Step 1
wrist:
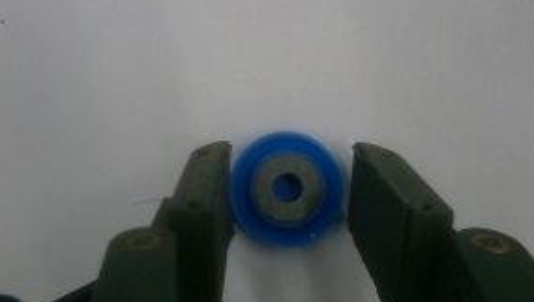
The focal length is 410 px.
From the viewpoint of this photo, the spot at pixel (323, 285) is 111mm away.
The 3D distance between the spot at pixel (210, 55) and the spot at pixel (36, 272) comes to 77mm.
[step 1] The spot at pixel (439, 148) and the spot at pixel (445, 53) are 28mm apart.
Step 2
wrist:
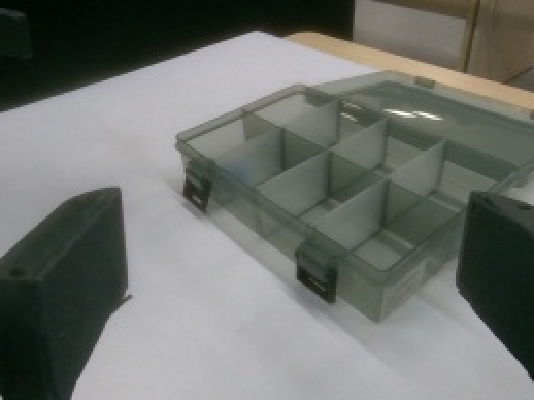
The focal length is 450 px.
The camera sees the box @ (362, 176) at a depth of 293mm.
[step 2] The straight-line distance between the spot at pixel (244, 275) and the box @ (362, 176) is 99mm.
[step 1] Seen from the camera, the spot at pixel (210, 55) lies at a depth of 115mm.
